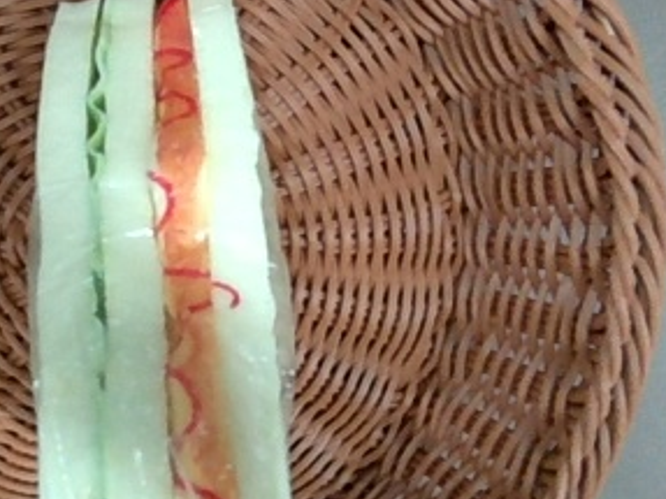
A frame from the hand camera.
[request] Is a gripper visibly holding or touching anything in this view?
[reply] No gripper fingers or jaws are visible, so nothing can be seen being held or touched.
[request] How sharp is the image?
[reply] It is a little soft and blurry, with fine details smeared.
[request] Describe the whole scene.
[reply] A sandwich-like item with pale layers, a green frilly layer and an orange-red filling sits in a round, brown woven basket. It appears to be covered in clear plastic with red markings. A plain grey surface shows beyond the basket's rim on the right.
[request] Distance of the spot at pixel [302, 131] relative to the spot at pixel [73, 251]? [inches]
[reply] 3 in.
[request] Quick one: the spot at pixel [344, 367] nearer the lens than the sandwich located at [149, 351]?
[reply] No.
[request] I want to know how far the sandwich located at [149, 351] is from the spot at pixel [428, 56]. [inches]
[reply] 5 in.
